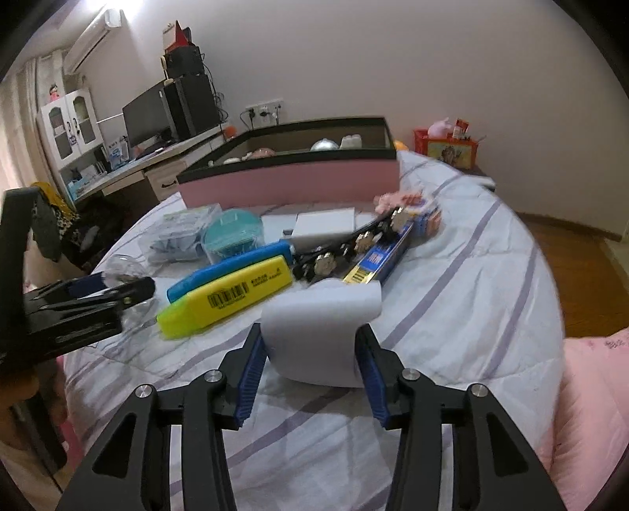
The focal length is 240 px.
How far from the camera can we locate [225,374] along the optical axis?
75mm

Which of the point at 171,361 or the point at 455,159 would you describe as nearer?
the point at 171,361

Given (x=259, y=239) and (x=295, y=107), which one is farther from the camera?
(x=295, y=107)

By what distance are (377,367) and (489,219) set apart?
0.679 ft

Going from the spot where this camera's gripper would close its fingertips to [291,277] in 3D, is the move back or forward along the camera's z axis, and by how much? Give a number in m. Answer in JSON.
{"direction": "forward", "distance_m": 0.044}

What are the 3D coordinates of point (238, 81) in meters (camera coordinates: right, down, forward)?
(-0.427, -1.120, 1.077)

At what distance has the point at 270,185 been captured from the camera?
0.258 m

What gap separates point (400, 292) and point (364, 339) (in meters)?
0.067

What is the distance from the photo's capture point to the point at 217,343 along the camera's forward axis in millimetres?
142

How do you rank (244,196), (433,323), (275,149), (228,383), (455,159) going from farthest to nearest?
(455,159) > (275,149) > (244,196) > (433,323) > (228,383)

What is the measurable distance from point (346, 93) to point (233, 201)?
3.948ft

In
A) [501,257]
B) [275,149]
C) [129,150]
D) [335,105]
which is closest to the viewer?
[501,257]

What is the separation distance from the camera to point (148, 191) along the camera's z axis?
182.3cm

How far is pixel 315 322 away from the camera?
98mm

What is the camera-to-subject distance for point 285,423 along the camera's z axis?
0.325 ft

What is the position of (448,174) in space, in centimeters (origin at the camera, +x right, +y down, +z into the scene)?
(18.7, -12.9, 27.0)

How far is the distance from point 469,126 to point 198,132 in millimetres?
1529

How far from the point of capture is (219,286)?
0.156 metres

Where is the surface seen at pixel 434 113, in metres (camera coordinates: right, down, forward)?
(0.693, -0.870, 1.012)

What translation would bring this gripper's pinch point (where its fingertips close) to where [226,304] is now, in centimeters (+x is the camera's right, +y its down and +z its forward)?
(-5.7, -1.3, 2.8)

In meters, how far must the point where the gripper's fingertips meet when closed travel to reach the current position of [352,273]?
0.045

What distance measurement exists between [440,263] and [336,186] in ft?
0.441

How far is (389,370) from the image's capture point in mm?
75

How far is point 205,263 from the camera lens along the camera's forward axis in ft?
0.672

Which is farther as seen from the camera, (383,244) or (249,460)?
(383,244)

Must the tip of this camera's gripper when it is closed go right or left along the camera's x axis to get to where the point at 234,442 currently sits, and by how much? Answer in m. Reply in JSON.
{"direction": "left", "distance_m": 0.038}

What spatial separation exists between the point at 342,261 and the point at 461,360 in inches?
4.04
